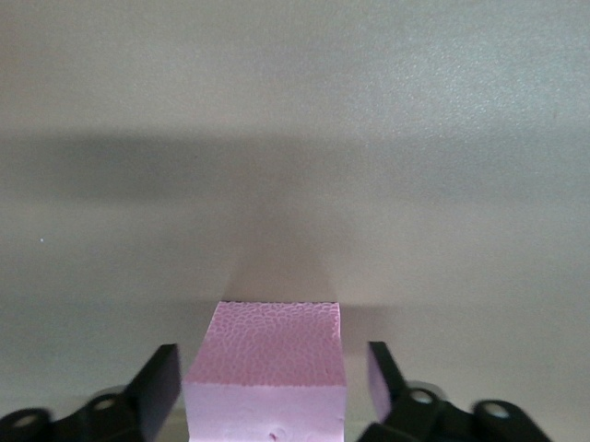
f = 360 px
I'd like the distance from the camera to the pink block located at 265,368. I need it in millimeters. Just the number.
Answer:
130
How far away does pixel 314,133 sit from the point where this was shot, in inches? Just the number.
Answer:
6.1
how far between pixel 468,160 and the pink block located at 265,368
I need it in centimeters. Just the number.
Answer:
12.1
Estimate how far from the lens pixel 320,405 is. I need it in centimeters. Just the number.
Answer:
12.1
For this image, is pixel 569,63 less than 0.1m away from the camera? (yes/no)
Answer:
No.
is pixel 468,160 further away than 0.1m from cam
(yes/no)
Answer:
Yes.
